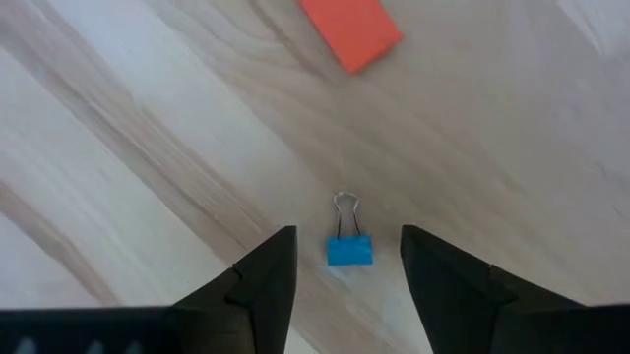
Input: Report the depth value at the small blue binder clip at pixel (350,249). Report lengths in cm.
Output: Around 10.8 cm.
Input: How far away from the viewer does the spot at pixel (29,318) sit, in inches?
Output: Around 1.4 in.
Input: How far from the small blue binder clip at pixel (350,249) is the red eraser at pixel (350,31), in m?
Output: Around 0.070 m.
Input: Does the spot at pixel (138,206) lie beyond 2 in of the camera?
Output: Yes.
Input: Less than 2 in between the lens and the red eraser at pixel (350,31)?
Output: No.
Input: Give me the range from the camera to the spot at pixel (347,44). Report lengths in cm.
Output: Around 9.7 cm.
